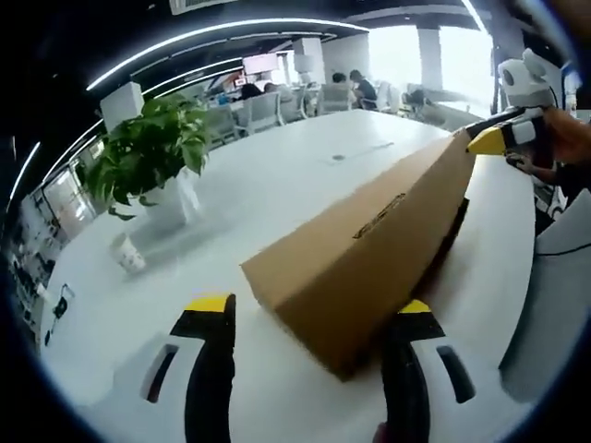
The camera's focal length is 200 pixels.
The distance between the lens and the surface at (x=203, y=176) is 64.0 cm.
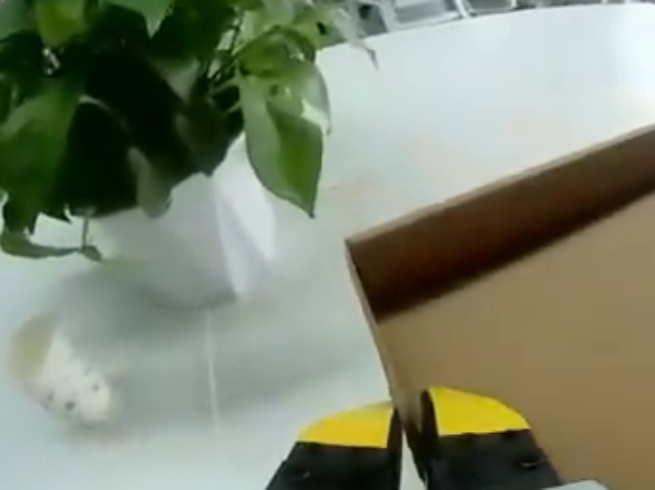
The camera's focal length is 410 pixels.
The distance between the lens and the surface at (x=636, y=27) is 59.7 cm.
